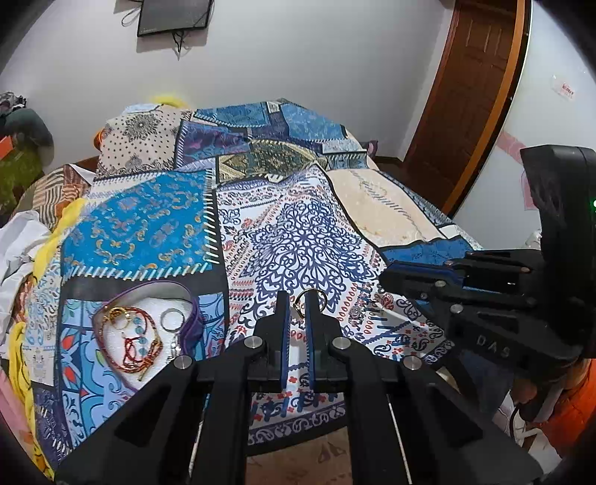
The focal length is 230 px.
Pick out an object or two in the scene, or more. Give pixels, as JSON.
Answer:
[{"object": "red braided cord bracelet", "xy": [123, 347]}, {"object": "thin gold ring-shaped earring", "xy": [299, 307]}, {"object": "plain silver ring", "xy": [172, 319]}, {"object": "gold ring", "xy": [119, 317]}]

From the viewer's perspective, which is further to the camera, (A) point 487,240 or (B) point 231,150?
(A) point 487,240

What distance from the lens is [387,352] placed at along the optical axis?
14.4 cm

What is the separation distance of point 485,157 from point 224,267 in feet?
4.30

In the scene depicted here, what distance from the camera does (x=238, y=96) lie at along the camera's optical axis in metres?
1.20

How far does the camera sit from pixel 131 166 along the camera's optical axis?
40.9 centimetres

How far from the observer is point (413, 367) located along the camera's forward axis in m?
0.06

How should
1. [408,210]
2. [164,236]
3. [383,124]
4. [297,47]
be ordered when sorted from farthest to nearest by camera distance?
[383,124] → [297,47] → [408,210] → [164,236]

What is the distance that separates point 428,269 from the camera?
13.6cm

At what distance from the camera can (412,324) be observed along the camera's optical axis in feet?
0.54

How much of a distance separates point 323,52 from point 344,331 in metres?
1.64

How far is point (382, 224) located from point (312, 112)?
0.63 meters

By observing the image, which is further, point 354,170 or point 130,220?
point 354,170

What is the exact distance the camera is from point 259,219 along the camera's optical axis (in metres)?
0.27

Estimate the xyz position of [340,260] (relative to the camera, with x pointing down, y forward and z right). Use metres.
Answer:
(0.019, 0.214, 0.039)

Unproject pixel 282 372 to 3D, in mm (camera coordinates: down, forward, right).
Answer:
(45, 70, -6)

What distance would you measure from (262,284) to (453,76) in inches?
88.21

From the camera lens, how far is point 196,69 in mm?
951
